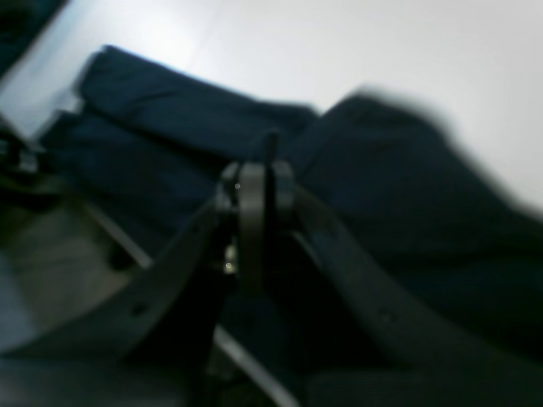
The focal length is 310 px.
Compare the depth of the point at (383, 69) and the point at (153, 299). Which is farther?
the point at (383, 69)
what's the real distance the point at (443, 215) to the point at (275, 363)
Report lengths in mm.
about 141 mm
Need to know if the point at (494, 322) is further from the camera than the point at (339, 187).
no
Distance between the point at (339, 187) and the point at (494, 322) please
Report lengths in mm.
about 114 mm
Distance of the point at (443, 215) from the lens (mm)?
about 185 mm
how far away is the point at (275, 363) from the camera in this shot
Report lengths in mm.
about 207 mm
